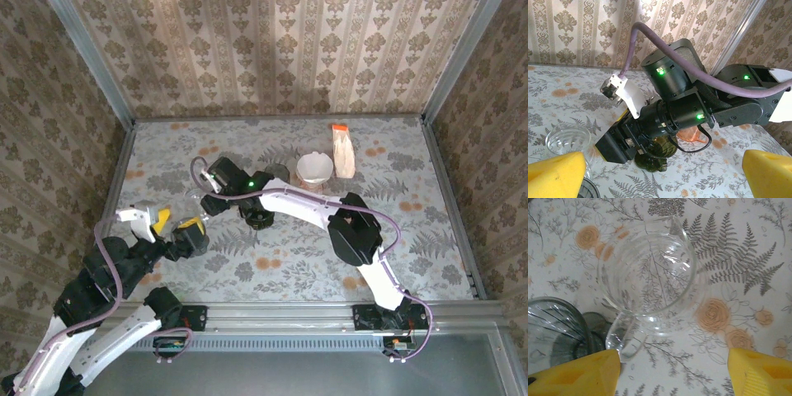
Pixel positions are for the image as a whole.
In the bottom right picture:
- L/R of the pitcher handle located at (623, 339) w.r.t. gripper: left
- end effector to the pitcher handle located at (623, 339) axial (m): 0.101
